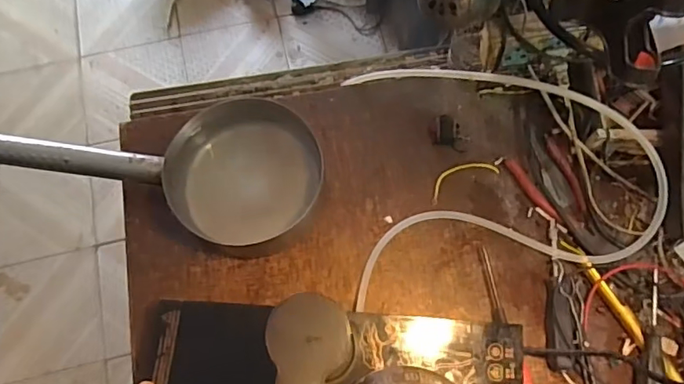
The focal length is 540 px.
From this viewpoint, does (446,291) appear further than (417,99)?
No

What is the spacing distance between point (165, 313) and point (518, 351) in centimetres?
36.0

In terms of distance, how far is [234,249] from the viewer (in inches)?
24.01

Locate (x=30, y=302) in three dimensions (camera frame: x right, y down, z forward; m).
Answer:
(-0.782, 0.279, 1.397)

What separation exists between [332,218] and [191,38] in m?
1.243

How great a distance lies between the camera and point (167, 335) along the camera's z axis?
543 millimetres

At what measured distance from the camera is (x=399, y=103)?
2.235ft

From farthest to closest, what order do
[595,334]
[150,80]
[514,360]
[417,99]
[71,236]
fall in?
[150,80], [71,236], [417,99], [595,334], [514,360]

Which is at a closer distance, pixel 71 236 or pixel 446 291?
pixel 446 291

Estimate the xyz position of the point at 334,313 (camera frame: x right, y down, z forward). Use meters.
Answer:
(-0.004, 0.080, 0.351)

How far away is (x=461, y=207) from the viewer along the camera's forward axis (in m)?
0.629

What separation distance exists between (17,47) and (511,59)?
1.567 metres

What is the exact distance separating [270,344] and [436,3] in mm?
305

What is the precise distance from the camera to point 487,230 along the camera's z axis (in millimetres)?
617

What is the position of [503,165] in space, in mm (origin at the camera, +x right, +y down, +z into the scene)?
(197, -32, 640)

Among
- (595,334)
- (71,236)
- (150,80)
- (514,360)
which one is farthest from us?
(150,80)

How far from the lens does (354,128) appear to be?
668 mm

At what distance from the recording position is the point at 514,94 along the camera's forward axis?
0.677m

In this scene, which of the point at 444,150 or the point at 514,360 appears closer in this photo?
the point at 514,360

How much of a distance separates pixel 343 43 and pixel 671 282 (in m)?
1.277

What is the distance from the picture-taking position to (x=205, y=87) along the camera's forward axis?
0.711m

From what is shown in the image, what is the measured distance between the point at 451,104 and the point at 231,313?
1.189 feet

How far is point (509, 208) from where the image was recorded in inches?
24.76
